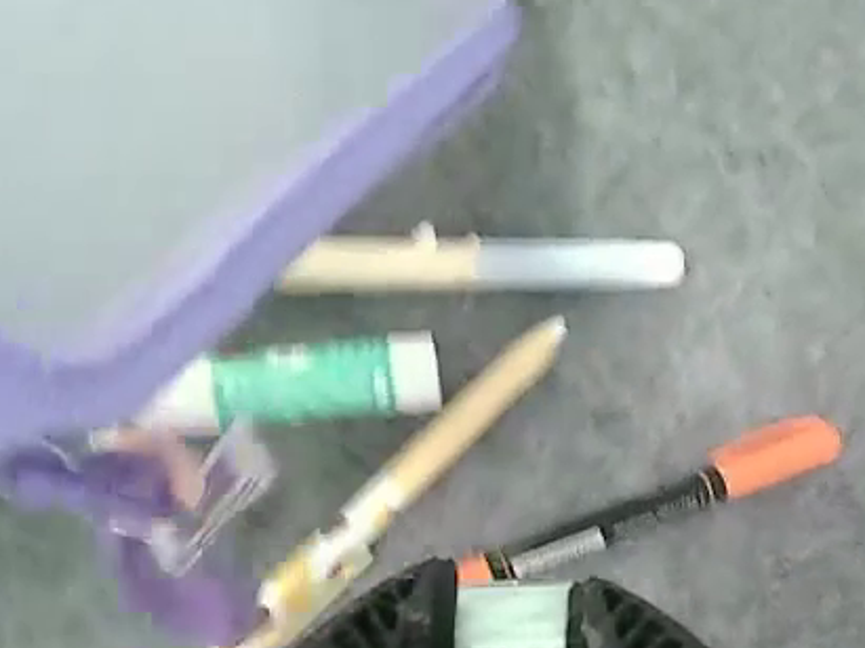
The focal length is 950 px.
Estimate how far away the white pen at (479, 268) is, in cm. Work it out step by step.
Real size ≈ 1.6 cm
Edges: (479, 236), (480, 290)
Size in pixels = √((480 - 479)² + (290 - 236)²) = 54 px
Depth = focal length · real size / size in pixels = 950 · 1.6 / 54 = 28.1 cm
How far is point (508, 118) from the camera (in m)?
0.287
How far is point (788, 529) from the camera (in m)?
0.298
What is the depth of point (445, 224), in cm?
28.3
